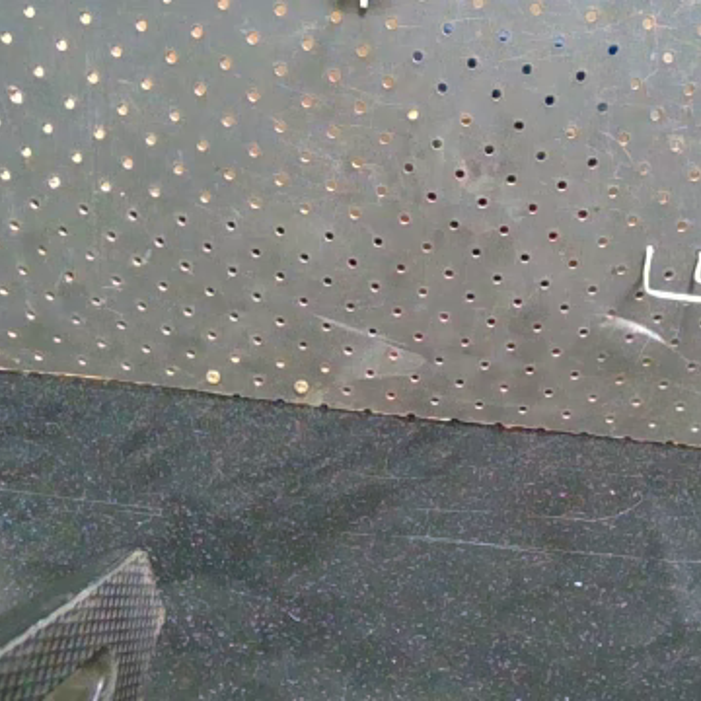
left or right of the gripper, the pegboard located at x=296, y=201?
left
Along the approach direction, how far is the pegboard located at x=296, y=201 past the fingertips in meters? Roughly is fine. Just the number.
0.25
